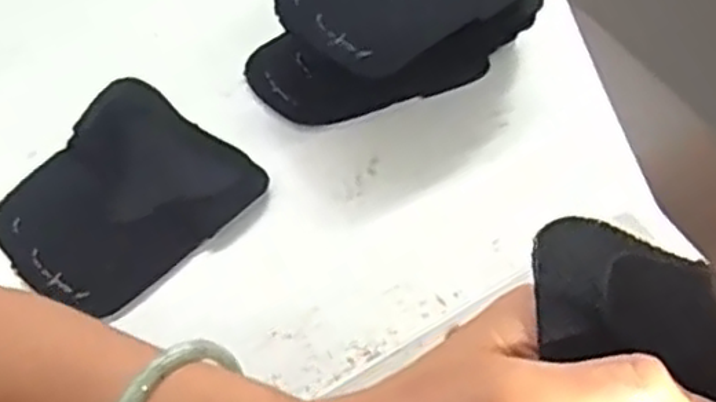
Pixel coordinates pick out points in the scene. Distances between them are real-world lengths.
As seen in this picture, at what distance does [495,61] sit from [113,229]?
0.271 metres

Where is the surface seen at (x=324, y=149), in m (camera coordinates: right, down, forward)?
(-0.020, -0.031, 0.497)

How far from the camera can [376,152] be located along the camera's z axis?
502mm

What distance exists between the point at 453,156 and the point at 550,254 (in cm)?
27.3

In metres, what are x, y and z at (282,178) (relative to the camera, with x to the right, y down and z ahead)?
(-0.043, -0.013, 0.478)

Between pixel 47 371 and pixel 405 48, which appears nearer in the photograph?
pixel 47 371

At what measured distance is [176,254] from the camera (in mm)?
442

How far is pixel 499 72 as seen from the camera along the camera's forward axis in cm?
55.4

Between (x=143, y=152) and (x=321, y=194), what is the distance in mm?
103

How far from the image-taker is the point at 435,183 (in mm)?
497

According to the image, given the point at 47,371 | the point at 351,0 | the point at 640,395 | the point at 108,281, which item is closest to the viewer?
the point at 640,395

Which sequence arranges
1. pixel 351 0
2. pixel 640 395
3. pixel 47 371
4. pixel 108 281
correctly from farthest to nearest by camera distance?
pixel 351 0 > pixel 108 281 > pixel 47 371 > pixel 640 395

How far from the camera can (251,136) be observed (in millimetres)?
502

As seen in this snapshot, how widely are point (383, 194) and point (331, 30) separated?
97mm

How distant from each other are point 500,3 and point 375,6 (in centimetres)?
7.2

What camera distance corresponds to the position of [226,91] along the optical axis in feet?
1.694

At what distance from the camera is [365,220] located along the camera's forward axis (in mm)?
476

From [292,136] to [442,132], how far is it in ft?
0.302

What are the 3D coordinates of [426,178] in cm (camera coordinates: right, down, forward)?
(4.0, -1.3, 49.8)

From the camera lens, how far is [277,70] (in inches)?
20.51

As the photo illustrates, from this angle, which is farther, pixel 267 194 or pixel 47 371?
pixel 267 194

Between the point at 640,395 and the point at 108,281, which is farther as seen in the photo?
the point at 108,281

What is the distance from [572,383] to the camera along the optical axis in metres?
0.206
